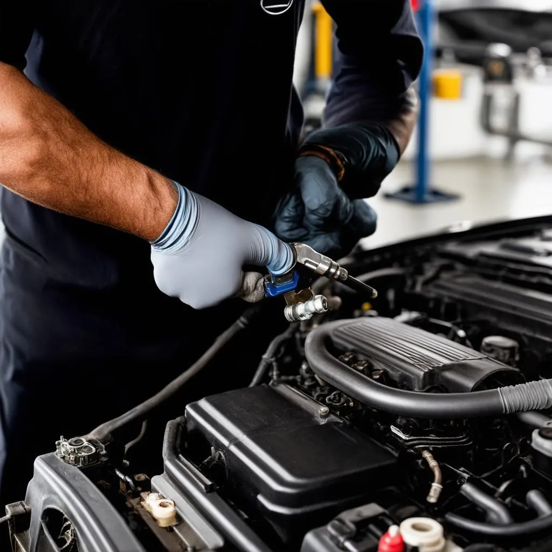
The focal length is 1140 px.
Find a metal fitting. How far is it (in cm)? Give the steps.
Position in the image: (436, 477)
Opposite edges: (428, 450), (436, 501)
Size in pixels = sqrt((436 - 428)^2 + (501 - 450)^2) = 52 px
Real size ≈ 6.0 cm
Depth = focal length * real size / size in pixels = 1140 * 6.0 / 52 = 131.5 cm
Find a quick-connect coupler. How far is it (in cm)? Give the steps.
Position in the image: (306, 309)
Opposite edges: (284, 316), (327, 302)
Size in pixels = sqrt((327 - 284)^2 + (316 - 302)^2) = 45 px
Real size ≈ 6.0 cm
Depth = focal length * real size / size in pixels = 1140 * 6.0 / 45 = 152.0 cm
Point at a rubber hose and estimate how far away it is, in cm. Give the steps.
Position in the image: (174, 384)
Opposite edges: (86, 439), (258, 308)
Size in pixels = sqrt((258 - 86)^2 + (439 - 308)^2) = 216 px
Real size ≈ 31.8 cm
Depth = focal length * real size / size in pixels = 1140 * 31.8 / 216 = 167.8 cm
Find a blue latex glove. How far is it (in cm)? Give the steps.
Position in the image: (213, 253)
Opposite edges: (151, 249), (292, 257)
Size in pixels = sqrt((292 - 151)^2 + (257 - 249)^2) = 141 px
Real size ≈ 19.0 cm
Depth = focal length * real size / size in pixels = 1140 * 19.0 / 141 = 153.6 cm
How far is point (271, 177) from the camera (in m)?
1.84
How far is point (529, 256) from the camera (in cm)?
192.1
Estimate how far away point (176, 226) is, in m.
1.51
